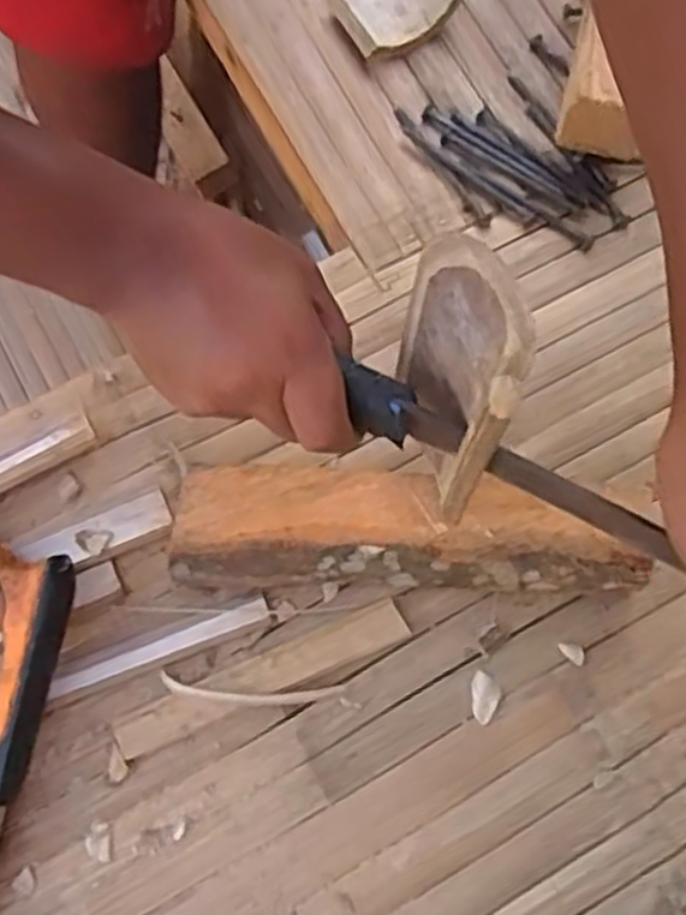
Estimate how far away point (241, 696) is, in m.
0.47
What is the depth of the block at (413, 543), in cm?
47.0
